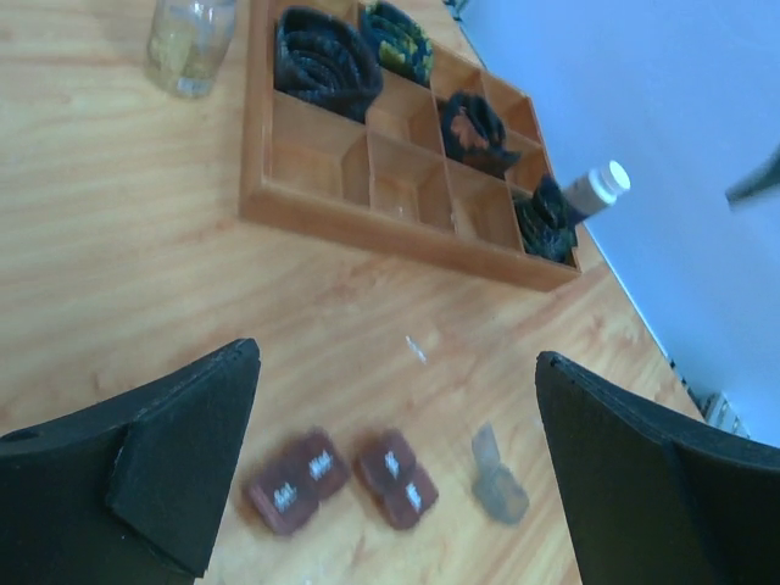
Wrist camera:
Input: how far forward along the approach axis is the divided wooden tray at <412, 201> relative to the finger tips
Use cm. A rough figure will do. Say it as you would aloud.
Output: twenty-nine centimetres
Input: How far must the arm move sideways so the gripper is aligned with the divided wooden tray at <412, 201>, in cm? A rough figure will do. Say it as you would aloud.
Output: right by one centimetre
